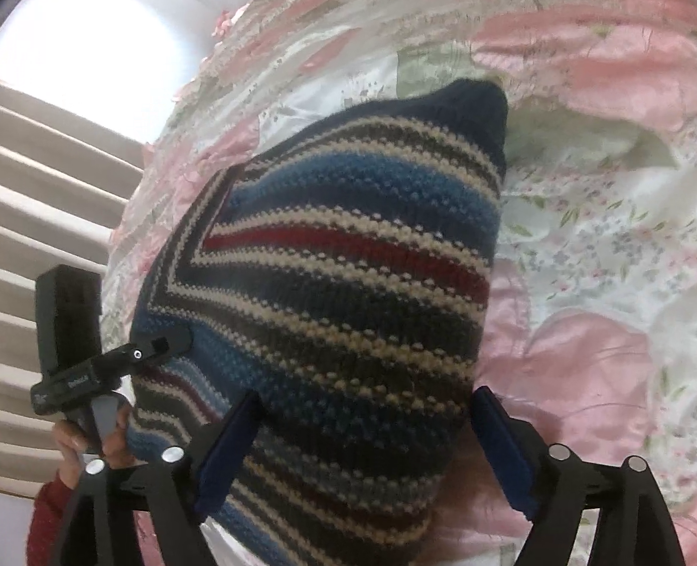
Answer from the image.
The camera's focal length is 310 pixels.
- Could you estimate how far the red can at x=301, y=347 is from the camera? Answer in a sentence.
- I can't answer that: there isn't a red can in the photo.
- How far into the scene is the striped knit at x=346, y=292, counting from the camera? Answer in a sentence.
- The striped knit at x=346, y=292 appears at a camera distance of 10.6 centimeters.
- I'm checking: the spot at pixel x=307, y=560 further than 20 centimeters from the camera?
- no
